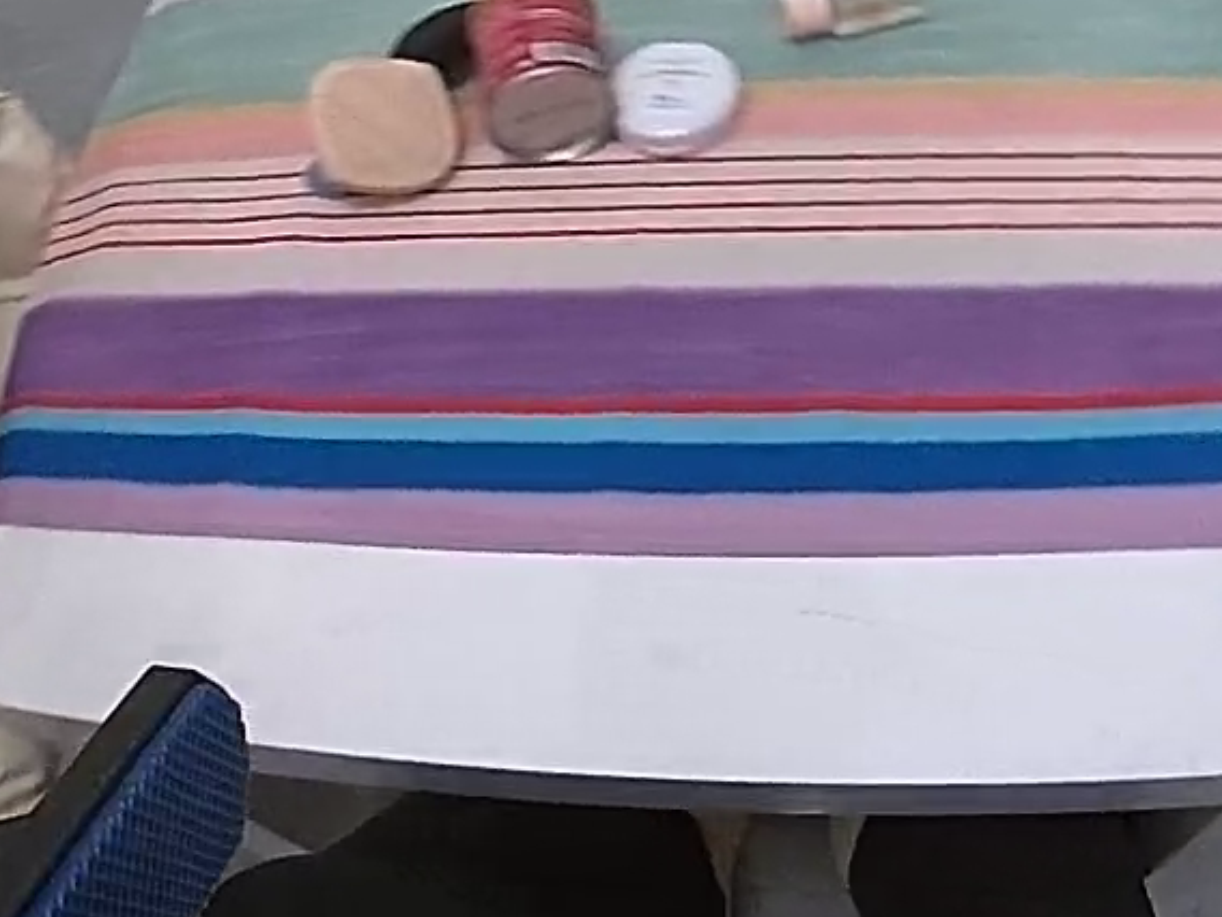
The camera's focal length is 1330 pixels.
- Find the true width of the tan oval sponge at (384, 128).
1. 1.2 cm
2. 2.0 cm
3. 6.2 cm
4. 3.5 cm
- 3.
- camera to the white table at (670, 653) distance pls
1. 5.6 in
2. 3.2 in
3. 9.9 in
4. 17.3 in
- 4.
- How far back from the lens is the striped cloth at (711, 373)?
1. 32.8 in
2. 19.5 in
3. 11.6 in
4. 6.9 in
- 2.
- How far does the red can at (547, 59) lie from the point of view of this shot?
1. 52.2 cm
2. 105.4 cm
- 1.
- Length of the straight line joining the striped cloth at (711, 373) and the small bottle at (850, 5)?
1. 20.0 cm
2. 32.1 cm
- 1.
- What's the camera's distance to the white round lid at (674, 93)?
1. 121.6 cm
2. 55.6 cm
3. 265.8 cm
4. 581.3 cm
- 2.
